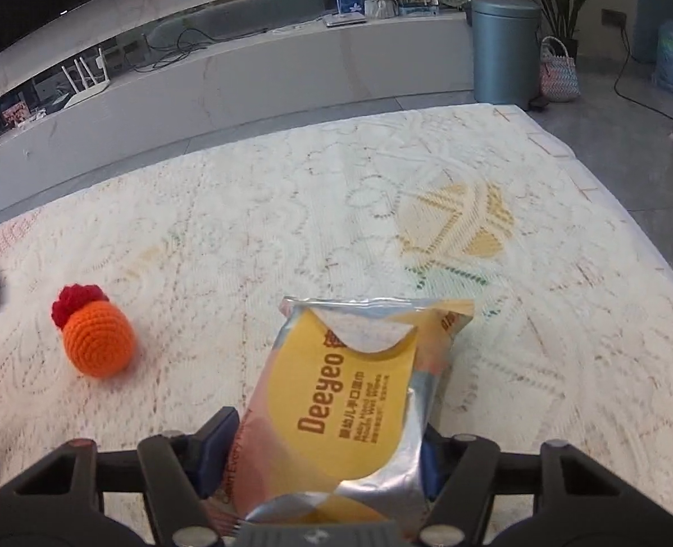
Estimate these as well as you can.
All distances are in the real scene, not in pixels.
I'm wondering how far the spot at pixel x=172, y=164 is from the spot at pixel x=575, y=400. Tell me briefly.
Somewhere around 39.8 cm.

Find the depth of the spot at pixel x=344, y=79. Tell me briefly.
Its depth is about 143.9 cm.

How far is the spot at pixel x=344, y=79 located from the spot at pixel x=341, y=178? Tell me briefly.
Estimated: 129.8 cm.

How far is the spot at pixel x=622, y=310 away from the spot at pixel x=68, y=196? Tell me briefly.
It's about 51.9 cm.

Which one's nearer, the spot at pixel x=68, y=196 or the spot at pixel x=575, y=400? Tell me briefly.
The spot at pixel x=575, y=400, I think.

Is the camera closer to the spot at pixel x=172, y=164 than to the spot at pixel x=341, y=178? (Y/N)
N

